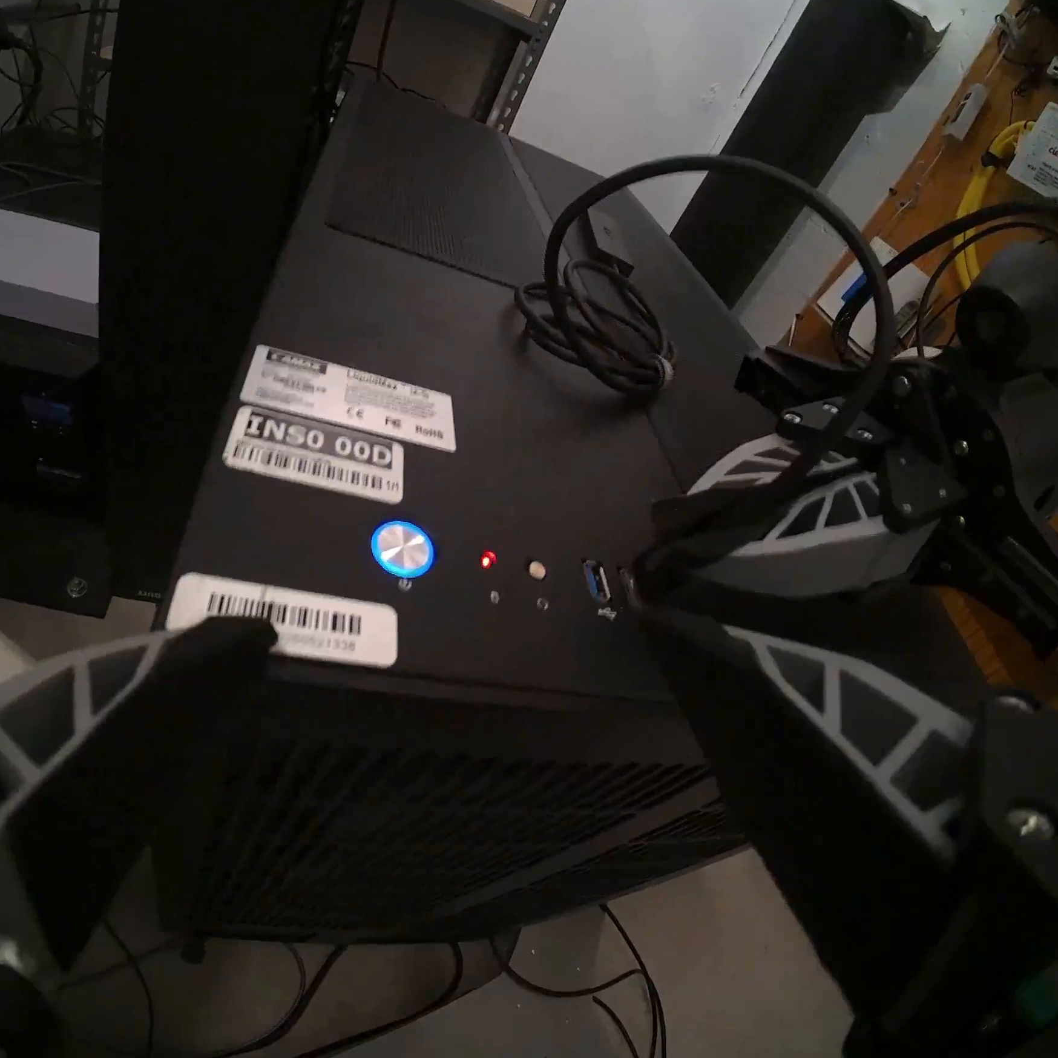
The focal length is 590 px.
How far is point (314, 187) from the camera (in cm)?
31.2
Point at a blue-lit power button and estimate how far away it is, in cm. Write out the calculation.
Location: (402, 548)
Opposite edges: (379, 526), (425, 572)
Apparent size = sqrt((425 - 379)^2 + (572 - 526)^2) = 65 px
Actual size: about 1.7 cm
Depth = focal length * actual size / apparent size = 590 * 1.7 / 65 = 15.4 cm
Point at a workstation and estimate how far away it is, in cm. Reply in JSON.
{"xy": [461, 565], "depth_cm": 16.1}
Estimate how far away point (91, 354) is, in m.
0.655
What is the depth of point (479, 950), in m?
0.601
